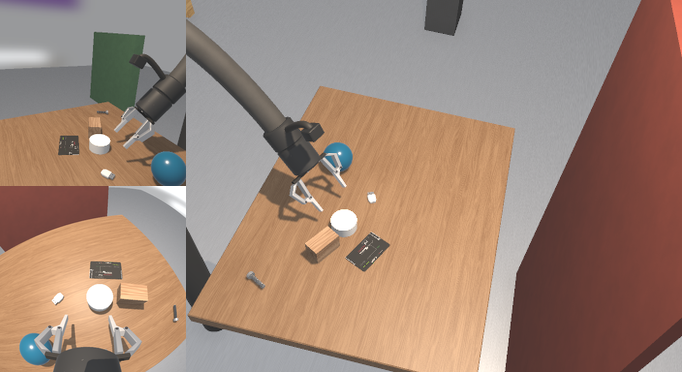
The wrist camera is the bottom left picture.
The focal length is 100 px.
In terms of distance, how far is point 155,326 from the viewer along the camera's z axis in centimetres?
19.4

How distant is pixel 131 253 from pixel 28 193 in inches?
20.82

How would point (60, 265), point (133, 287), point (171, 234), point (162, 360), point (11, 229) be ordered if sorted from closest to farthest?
1. point (133, 287)
2. point (60, 265)
3. point (11, 229)
4. point (162, 360)
5. point (171, 234)

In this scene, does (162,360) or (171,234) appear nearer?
(162,360)

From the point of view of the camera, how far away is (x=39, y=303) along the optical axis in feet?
0.743

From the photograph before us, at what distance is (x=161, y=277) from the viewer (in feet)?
0.835

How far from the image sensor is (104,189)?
0.408m

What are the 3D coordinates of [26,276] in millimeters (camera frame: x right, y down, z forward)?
(-203, -9, 265)

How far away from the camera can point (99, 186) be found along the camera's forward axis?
0.388 meters

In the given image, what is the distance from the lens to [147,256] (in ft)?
0.948

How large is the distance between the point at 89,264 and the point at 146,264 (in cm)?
16.9

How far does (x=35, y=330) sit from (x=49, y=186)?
579 millimetres

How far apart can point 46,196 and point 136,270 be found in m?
0.520

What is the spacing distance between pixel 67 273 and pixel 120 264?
14.9 cm

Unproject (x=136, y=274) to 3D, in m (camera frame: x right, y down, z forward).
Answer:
(0.118, -0.014, 0.260)

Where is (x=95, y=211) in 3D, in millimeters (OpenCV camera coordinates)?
(17, -415, 524)

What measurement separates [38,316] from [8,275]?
20.2cm

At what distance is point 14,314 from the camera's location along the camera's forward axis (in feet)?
0.688

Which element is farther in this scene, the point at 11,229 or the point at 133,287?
the point at 11,229

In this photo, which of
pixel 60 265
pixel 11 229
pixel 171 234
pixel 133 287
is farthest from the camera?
pixel 171 234

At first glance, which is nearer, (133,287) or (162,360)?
(133,287)

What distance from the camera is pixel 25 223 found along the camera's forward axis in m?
0.413

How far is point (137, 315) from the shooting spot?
210 millimetres
